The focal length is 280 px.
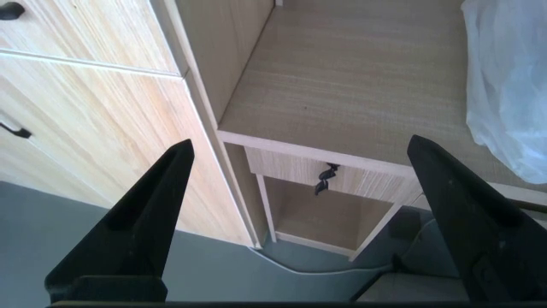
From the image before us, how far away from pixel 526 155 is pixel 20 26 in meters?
0.580

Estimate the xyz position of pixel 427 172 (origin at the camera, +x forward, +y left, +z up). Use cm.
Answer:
(11.3, -6.3, -0.5)

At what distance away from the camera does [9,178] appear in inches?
37.27

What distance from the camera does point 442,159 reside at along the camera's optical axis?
106 millimetres

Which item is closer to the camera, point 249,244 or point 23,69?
point 23,69

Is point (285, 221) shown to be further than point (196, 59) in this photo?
Yes

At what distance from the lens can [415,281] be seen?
3.023 feet

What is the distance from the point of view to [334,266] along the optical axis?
0.986m

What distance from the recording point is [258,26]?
503mm

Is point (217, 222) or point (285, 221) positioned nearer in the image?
point (217, 222)

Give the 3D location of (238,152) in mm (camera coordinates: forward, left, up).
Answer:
(511, 66, 13)

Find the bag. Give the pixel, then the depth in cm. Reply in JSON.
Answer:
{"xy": [508, 77], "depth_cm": 31.4}

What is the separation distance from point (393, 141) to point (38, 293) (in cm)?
134.6

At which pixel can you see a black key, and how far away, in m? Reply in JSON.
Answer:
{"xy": [325, 176], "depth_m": 0.426}

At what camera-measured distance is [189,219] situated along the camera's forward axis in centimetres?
83.5

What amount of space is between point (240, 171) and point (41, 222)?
1.147 meters

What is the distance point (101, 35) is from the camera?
0.284 metres

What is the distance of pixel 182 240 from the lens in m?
1.067

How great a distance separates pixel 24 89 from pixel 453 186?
1.786 ft
